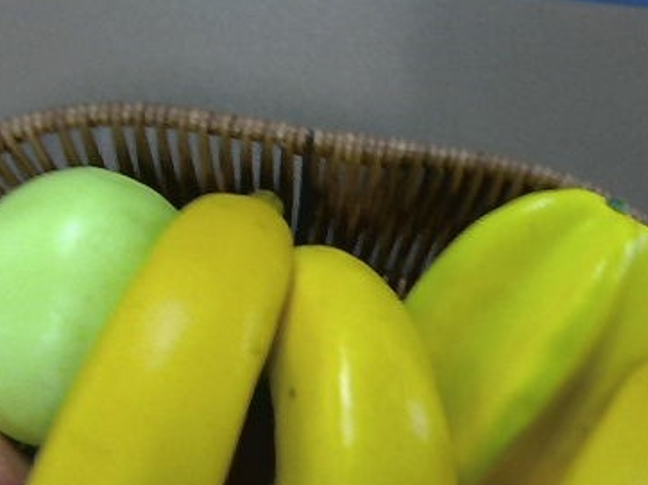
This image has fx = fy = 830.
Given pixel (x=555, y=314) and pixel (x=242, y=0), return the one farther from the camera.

Pixel (x=242, y=0).

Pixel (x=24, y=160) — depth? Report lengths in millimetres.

About 256 mm.

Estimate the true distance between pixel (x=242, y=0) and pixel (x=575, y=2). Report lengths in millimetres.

About 120 mm.

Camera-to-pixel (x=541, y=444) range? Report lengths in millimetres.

About 198 mm.

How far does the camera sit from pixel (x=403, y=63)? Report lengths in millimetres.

About 296 mm.

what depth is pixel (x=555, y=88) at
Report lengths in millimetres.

About 293 mm.

